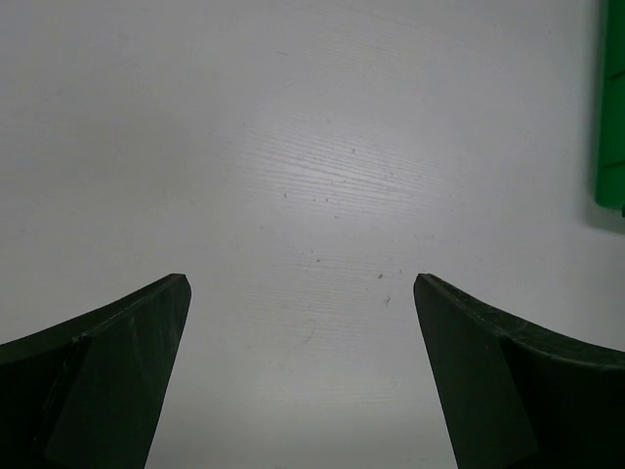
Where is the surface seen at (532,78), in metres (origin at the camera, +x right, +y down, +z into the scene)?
(0.275, -0.204, 0.478)

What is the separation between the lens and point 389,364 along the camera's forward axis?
399 millimetres

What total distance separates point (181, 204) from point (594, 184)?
51.2 cm

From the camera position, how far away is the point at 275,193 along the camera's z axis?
37.6cm

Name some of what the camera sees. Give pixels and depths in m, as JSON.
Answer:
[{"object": "desk", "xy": [312, 147], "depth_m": 0.389}]

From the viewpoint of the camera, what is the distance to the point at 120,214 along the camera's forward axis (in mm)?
336

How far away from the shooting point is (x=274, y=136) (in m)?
0.379

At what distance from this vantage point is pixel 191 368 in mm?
345

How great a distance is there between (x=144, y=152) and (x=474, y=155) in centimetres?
35.6

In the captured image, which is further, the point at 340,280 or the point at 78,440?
the point at 340,280

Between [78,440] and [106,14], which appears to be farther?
[106,14]

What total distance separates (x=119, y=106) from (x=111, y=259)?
137 millimetres

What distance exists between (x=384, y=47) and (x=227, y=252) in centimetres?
28.3

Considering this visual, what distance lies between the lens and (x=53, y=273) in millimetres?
319

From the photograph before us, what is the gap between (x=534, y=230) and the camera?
0.463 m

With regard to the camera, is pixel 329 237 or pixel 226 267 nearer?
pixel 226 267

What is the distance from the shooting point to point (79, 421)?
82 mm

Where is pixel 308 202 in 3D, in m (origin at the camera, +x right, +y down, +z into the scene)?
(-0.007, -0.037, 0.384)
